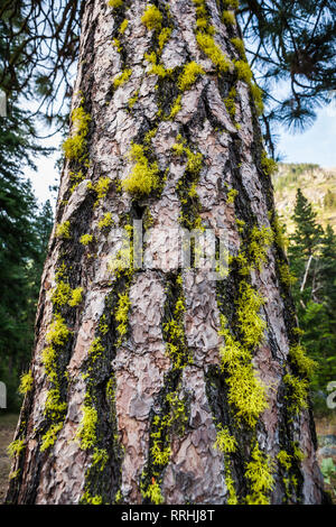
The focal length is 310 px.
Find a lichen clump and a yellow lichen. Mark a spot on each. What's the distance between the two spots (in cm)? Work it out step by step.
Lichen clump: pixel (77, 135), depth ≈ 98.0 cm
Yellow lichen: pixel (259, 477), depth ≈ 63.7 cm
Offset in the image plane ≈ 95.3 cm
Depth offset = 98.0 - 63.7 = 34.3 cm
Straight-line distance = √(offset in the image plane² + depth offset²) = √(95.3² + 34.3²) = 101.3 cm
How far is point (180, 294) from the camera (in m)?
0.762
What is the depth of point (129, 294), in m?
0.763
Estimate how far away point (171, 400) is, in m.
0.684
